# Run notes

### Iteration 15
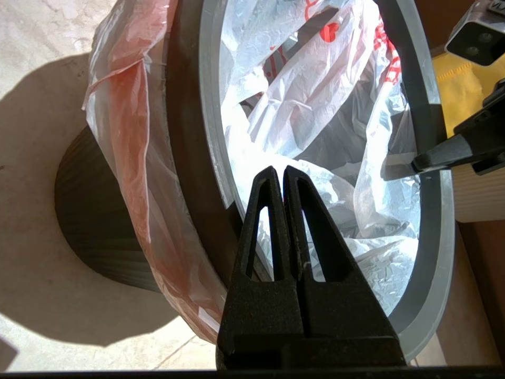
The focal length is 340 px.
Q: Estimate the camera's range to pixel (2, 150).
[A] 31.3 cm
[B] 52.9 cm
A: [A]

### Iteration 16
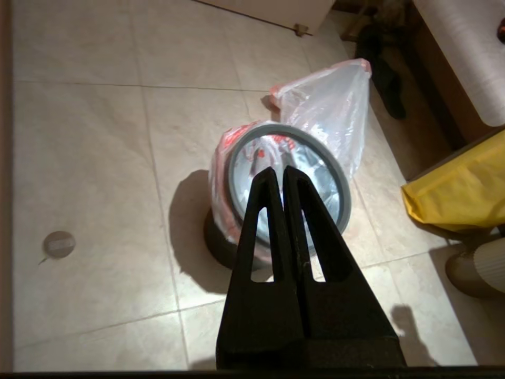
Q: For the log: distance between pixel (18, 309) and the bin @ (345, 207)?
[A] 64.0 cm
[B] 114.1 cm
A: [A]
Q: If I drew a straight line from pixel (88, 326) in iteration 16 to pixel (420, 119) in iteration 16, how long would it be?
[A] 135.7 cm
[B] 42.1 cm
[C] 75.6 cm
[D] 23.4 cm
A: [A]
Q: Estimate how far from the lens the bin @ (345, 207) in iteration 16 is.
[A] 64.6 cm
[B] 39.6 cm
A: [A]
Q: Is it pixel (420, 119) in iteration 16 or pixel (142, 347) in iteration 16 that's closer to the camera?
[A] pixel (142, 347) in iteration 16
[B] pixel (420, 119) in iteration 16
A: [A]
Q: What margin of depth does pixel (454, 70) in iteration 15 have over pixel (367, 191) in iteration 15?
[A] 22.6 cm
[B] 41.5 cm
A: [B]
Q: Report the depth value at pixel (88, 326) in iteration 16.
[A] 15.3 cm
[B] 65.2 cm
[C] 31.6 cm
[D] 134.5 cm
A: [B]
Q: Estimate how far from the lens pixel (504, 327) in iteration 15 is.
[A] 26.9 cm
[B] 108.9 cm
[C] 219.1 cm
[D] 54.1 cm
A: [B]
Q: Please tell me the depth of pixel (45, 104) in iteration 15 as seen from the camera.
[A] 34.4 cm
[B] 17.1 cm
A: [A]
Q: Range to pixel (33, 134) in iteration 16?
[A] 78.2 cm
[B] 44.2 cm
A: [A]
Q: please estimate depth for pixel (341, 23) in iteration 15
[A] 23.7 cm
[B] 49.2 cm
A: [A]
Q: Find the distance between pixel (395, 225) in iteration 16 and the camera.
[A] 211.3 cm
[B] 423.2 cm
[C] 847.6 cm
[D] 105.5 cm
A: [D]
